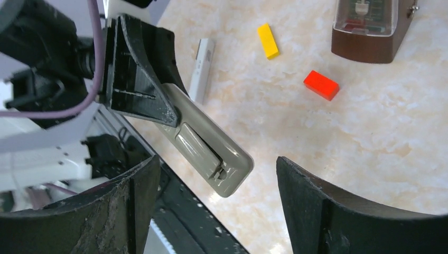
1. Give the 3D coordinates of the brown wooden metronome relative to the camera origin, in inches, with the axis convention x forward, y left, z up.
[11.6, -7.6, 5.5]
